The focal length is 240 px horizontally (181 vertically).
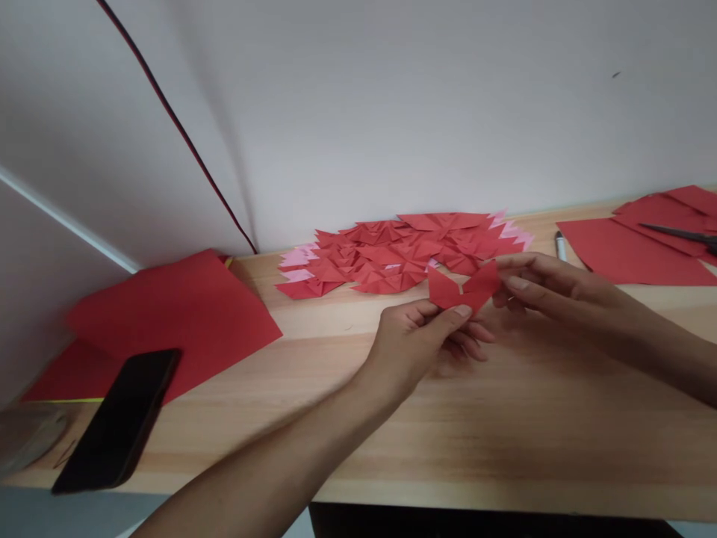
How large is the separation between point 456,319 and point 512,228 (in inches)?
9.65

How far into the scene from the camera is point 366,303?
318 millimetres

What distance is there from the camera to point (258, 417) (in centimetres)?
24.7

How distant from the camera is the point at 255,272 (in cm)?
43.1

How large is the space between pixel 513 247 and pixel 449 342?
0.199 meters

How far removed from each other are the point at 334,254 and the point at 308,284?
2.89 inches

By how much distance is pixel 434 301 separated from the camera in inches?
8.59

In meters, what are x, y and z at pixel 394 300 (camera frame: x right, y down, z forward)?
(0.047, 0.055, 0.312)

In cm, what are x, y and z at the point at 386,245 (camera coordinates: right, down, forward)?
(4.2, -4.7, 35.3)

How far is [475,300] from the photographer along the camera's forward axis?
0.699ft

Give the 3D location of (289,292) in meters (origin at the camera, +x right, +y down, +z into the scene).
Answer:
(-0.104, 0.047, 0.360)

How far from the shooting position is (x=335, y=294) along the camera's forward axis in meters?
0.341

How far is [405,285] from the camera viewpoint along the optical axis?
0.314 m

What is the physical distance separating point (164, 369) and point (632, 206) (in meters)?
0.703

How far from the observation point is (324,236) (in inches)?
15.70

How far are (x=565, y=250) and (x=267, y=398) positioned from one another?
0.431 m

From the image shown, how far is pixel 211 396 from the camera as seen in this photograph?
279 mm

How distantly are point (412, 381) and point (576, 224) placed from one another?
0.369 m
